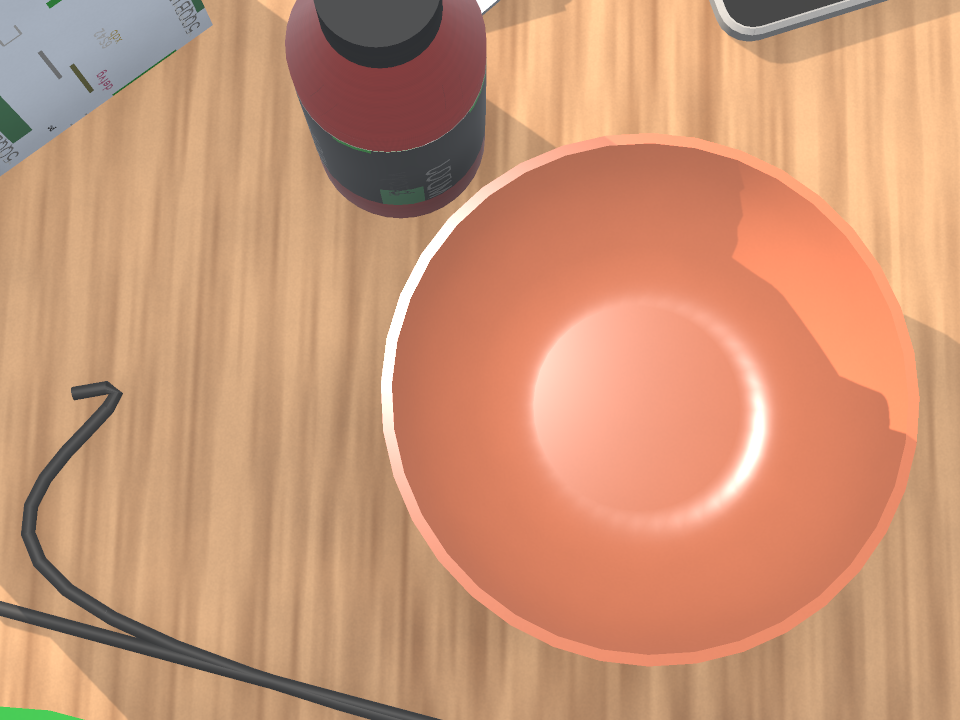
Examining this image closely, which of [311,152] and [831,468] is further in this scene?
[311,152]

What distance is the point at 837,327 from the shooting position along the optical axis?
0.40m

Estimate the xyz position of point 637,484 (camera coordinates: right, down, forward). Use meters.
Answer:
(0.046, 0.036, 0.410)

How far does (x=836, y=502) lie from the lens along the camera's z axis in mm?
392

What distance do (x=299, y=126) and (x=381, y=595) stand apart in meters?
0.14

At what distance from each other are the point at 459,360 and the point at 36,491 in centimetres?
12.9

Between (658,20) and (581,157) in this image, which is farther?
(658,20)

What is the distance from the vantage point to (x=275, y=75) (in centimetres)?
43.5

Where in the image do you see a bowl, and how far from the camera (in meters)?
(650, 399), 0.414 meters

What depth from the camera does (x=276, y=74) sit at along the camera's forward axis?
43.5 cm

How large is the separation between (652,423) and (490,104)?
4.34 inches

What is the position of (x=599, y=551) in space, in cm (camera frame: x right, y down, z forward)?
(3.4, 5.5, 40.4)

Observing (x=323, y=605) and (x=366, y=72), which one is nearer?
(x=366, y=72)

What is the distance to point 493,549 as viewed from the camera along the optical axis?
39.1 cm

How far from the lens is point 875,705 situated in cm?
40.4

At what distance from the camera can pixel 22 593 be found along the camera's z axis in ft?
1.34

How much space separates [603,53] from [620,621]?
0.17m

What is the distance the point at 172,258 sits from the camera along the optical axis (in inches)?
16.74
